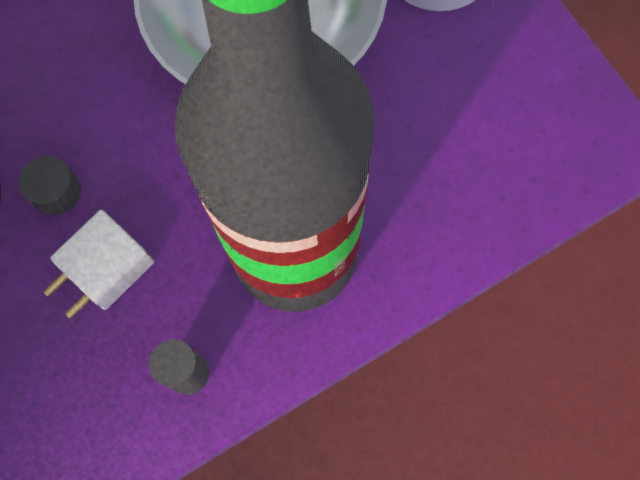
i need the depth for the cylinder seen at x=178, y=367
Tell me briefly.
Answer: Estimated at 41.3 centimetres.
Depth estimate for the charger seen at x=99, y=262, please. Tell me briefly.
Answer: 45.3 centimetres from the camera.
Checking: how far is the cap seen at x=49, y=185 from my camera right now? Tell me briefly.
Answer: Its depth is about 47.2 centimetres.
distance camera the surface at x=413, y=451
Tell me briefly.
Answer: Estimated at 116.8 centimetres.
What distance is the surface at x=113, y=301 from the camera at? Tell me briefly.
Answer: Roughly 46.8 centimetres.
